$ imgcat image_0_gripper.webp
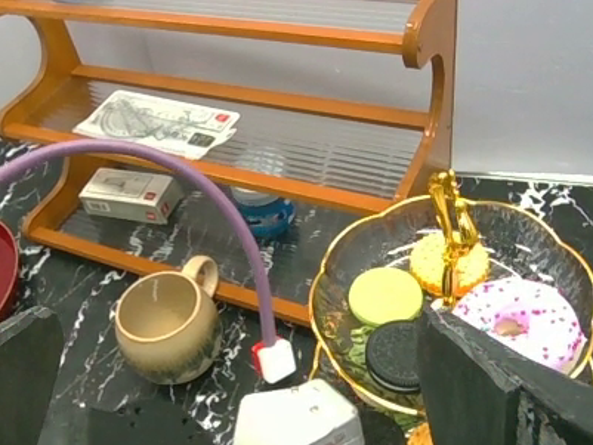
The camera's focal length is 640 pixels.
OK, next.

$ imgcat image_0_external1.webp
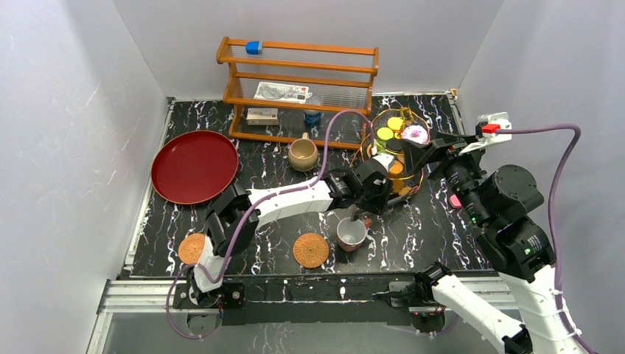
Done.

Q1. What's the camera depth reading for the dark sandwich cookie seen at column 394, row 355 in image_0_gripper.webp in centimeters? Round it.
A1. 36

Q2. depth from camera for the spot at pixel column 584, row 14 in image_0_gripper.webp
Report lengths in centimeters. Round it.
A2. 65

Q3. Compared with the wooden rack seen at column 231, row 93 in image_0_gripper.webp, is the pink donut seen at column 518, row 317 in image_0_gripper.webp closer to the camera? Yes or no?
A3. Yes.

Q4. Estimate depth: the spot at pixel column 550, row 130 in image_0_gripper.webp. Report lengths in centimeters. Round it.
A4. 75

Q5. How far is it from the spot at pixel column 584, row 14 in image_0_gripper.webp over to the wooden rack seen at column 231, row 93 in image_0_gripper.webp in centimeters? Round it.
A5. 37

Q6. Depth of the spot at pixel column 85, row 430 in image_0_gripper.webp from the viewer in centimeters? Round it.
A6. 23

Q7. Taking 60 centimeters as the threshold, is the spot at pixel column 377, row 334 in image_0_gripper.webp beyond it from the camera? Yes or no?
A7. No.

